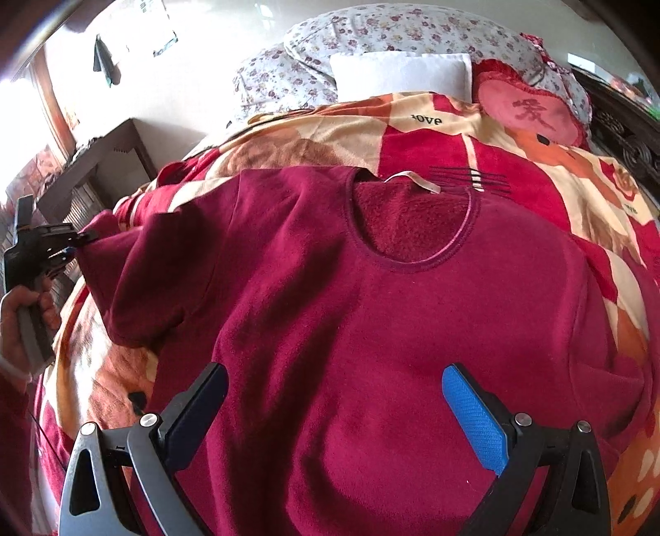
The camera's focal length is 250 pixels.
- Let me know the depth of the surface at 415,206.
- approximately 173 mm
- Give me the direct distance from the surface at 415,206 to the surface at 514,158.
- approximately 259 mm
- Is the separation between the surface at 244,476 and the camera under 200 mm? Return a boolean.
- true
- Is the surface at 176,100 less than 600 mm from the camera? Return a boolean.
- false
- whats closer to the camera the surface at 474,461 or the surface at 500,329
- the surface at 474,461
